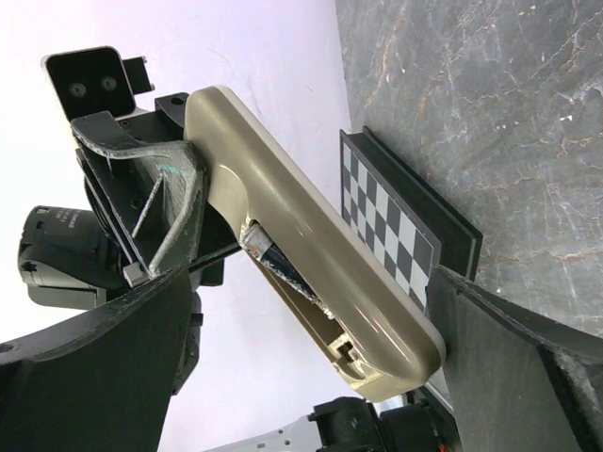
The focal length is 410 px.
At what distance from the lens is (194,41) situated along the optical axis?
702 mm

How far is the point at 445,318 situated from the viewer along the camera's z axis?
12.7cm

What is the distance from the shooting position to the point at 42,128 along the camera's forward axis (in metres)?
0.678

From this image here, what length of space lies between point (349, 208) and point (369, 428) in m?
0.304

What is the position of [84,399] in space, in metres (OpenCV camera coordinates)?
(-0.043, 0.034, 0.080)

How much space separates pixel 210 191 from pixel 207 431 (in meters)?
0.737

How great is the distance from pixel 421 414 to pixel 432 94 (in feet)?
1.189

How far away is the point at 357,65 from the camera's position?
59.3 centimetres

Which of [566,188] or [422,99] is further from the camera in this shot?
[422,99]

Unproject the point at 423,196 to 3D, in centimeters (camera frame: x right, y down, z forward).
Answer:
(12.3, -3.0, 40.5)

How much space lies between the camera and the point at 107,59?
249 millimetres

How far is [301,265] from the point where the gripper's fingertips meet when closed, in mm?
13

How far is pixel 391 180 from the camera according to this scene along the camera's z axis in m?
0.442

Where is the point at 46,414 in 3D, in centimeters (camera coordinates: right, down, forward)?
(-4.3, 3.2, 7.0)

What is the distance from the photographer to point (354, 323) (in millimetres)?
128

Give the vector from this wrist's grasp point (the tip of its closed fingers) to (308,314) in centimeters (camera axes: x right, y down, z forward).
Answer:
(0.0, 1.6, 0.2)

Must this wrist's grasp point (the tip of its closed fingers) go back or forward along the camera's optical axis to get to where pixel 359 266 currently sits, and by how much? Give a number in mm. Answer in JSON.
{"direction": "back", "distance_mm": 21}

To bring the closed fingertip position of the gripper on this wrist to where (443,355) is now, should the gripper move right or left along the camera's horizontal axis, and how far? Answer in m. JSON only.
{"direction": "right", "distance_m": 0.040}

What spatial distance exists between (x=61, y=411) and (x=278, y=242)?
0.267 feet

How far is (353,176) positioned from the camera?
56.9 cm

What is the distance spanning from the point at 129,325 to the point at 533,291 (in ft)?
0.923

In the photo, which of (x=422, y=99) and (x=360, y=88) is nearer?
(x=422, y=99)

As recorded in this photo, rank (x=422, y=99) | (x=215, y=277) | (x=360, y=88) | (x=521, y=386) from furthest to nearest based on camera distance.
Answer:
(x=360, y=88) → (x=422, y=99) → (x=215, y=277) → (x=521, y=386)

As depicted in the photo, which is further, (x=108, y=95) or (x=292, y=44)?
(x=292, y=44)

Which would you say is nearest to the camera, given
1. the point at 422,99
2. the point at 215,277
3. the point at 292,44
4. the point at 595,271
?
the point at 595,271

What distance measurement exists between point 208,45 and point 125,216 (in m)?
0.589

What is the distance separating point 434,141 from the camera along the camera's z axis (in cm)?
39.8
